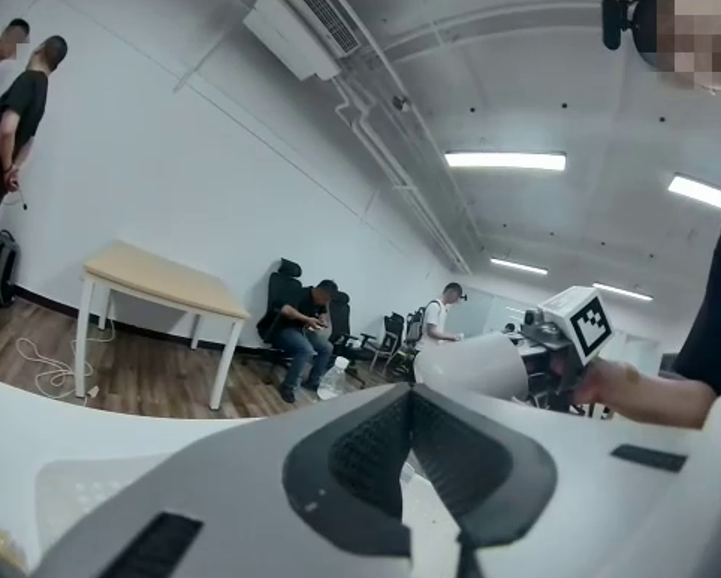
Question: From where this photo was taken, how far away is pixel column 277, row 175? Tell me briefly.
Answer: About 2.24 m from the camera.

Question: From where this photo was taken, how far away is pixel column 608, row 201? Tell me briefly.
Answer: About 1.94 m from the camera.

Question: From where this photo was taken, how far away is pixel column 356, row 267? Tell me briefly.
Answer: About 3.39 m from the camera.

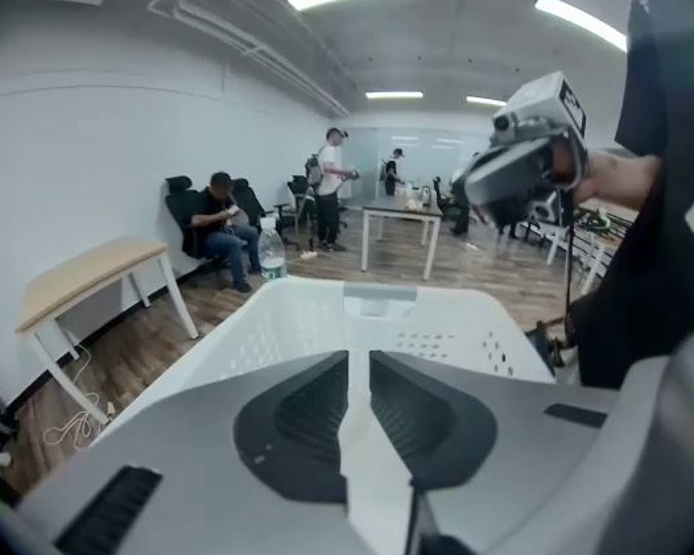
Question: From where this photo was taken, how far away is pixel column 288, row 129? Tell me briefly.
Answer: About 3.10 m from the camera.

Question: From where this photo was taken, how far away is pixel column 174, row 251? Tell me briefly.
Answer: About 1.85 m from the camera.

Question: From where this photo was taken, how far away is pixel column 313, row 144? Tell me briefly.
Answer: About 4.04 m from the camera.

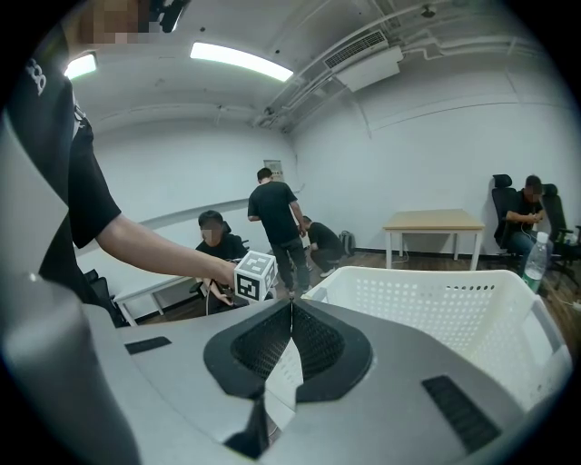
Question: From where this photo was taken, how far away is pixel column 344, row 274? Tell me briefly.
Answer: About 0.28 m from the camera.

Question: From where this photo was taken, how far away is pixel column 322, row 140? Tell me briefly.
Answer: About 2.48 m from the camera.

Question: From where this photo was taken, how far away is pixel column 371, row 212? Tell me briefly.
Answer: About 2.23 m from the camera.

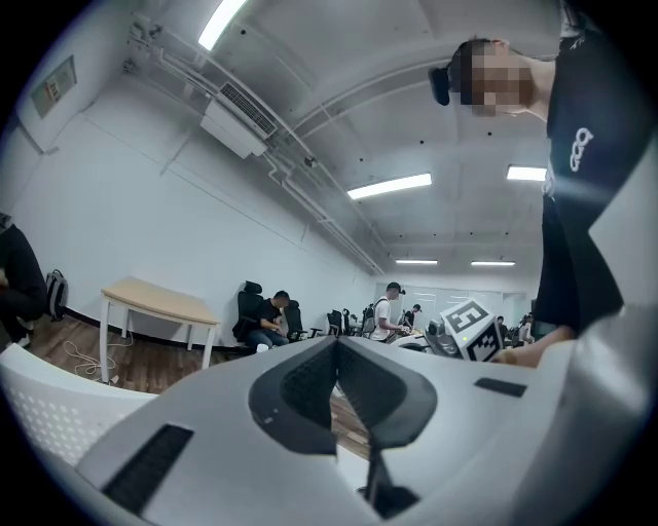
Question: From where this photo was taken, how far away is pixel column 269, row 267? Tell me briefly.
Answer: About 2.64 m from the camera.

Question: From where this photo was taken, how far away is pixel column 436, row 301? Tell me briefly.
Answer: About 4.22 m from the camera.

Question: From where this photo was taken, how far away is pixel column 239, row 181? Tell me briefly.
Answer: About 2.09 m from the camera.

